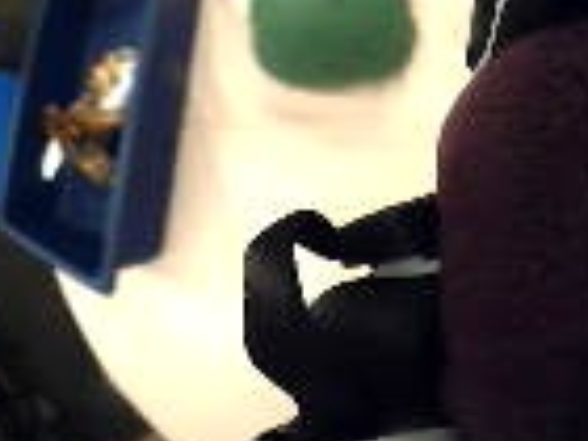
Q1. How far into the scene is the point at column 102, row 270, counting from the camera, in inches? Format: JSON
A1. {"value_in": 9.9}

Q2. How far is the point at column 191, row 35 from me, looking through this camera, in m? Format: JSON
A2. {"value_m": 0.303}

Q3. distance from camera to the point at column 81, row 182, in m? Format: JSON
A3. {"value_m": 0.377}

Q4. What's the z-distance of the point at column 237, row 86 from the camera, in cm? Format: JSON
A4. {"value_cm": 30.7}

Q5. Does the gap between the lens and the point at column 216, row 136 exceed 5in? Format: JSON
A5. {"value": true}

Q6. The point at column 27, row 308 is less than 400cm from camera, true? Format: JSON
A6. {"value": true}

